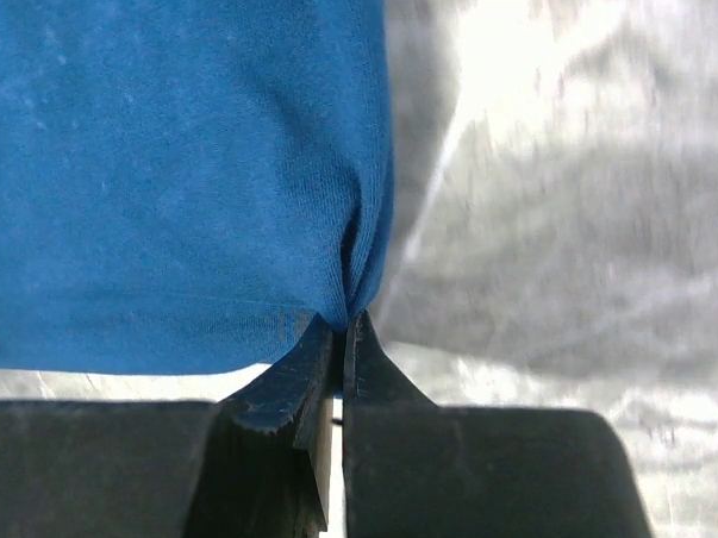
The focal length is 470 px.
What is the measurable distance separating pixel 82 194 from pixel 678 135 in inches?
6.74

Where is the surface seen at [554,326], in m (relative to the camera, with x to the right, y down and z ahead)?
(0.055, 0.016, 0.132)

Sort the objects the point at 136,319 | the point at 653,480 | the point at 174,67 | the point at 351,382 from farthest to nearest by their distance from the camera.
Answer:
the point at 136,319
the point at 653,480
the point at 174,67
the point at 351,382

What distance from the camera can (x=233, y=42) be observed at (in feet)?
0.359

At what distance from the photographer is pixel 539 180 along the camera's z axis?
0.114 meters

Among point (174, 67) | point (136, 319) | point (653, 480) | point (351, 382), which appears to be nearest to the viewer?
point (351, 382)

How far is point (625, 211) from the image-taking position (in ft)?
0.364

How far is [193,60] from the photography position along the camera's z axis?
4.55 inches

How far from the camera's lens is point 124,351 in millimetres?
188

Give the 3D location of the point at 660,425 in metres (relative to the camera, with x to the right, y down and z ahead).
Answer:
(0.089, 0.046, 0.137)

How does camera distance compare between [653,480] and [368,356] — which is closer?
[368,356]

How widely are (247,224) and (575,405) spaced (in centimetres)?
11.3

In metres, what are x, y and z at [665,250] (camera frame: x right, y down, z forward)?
(0.074, -0.004, 0.113)

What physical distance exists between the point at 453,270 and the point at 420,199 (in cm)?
2.3

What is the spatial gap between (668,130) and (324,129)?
0.077 metres

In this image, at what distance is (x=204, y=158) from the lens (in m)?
0.130

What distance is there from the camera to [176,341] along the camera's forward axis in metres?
0.173

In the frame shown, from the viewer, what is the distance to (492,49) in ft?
0.338

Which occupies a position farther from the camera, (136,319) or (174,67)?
(136,319)

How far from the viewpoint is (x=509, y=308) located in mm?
133

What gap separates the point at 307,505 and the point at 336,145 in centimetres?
7.8

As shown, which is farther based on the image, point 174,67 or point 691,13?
point 174,67

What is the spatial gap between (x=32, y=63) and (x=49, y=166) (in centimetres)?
3.4
